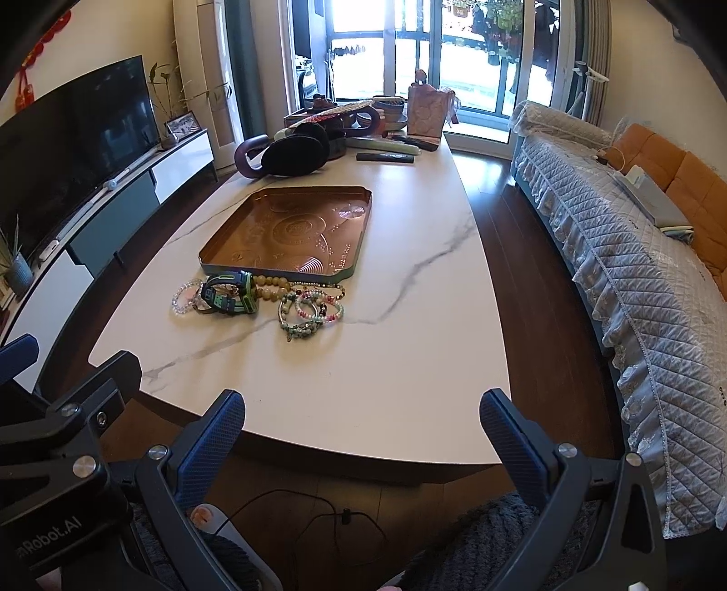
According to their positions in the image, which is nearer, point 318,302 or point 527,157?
point 318,302

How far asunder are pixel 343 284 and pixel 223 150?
6.110ft

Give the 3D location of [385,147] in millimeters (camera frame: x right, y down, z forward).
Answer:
(67, -453, 689)

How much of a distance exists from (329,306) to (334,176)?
390 millimetres

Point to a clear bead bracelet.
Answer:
(183, 297)

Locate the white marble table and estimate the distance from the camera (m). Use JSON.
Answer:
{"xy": [363, 386], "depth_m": 0.271}

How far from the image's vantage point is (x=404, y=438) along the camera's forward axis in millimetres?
236

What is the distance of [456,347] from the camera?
29.8cm

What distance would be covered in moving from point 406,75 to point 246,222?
226.5 cm

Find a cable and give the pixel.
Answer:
(315,518)

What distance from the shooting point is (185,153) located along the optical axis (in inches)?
47.66

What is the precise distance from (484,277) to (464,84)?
10.618 ft

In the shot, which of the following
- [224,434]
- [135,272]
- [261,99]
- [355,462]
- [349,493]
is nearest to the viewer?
[224,434]

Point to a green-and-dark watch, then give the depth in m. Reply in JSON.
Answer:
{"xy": [229, 297], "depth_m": 0.317}

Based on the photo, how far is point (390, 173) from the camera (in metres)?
0.592

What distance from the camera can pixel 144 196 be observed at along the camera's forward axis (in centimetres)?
101.1

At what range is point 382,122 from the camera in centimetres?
77.3

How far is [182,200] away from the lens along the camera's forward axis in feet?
4.701

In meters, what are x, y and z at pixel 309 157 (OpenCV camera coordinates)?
(-0.116, -0.335, 0.546)

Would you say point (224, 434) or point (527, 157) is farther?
point (527, 157)

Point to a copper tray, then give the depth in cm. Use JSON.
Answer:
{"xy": [290, 233], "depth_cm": 43.9}

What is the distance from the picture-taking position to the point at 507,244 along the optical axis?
3.532 feet
